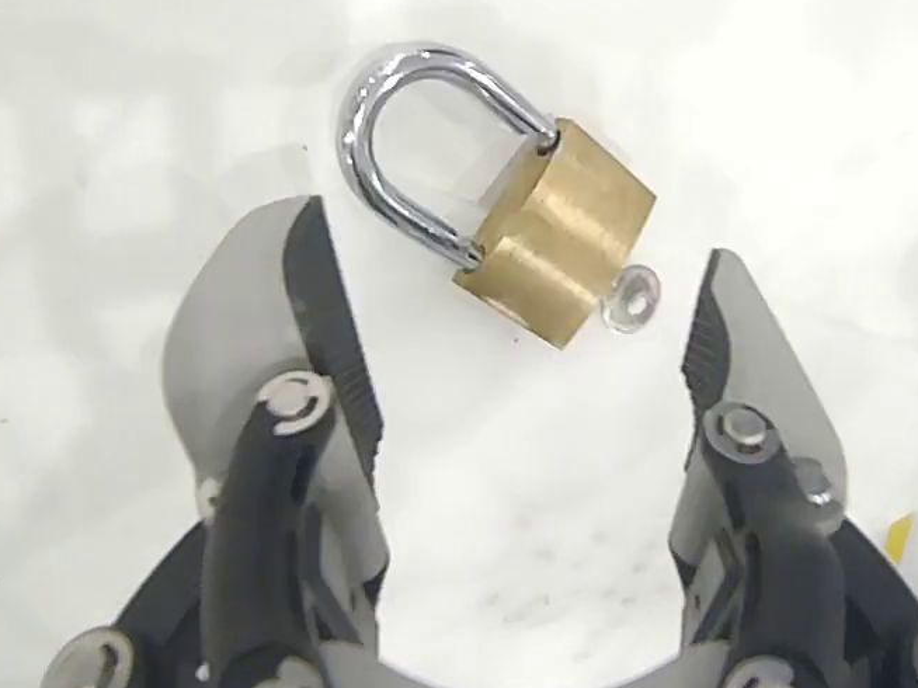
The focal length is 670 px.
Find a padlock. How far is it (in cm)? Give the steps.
Location: (562, 228)
Opposite edges: (456, 268), (553, 119)
Apparent size = √((553 - 456)² + (268 - 119)²) = 178 px
True size ≈ 4.0 cm
Depth = focal length × true size / apparent size = 670 × 4.0 / 178 = 15.1 cm
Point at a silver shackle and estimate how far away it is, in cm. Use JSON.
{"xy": [406, 63], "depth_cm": 13.4}
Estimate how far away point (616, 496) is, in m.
0.232
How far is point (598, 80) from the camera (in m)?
0.160
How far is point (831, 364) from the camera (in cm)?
25.8
